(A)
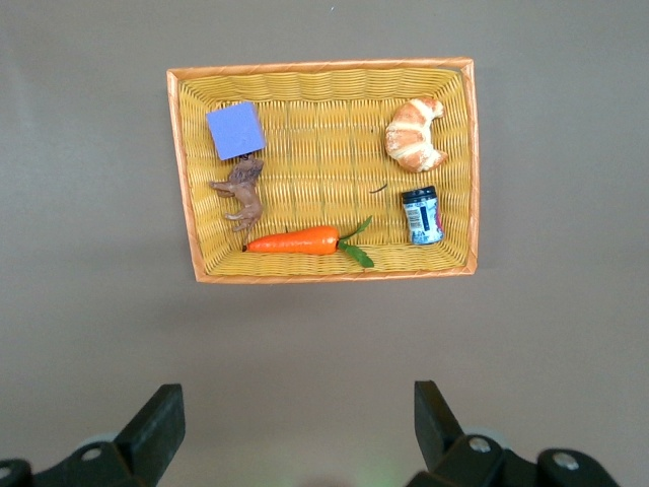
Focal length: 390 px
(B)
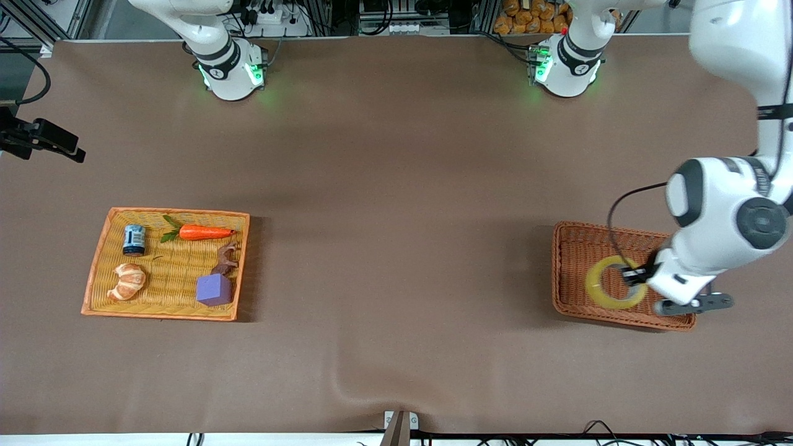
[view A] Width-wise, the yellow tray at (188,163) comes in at 11.0in.
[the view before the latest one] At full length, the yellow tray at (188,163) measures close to 15.5in.
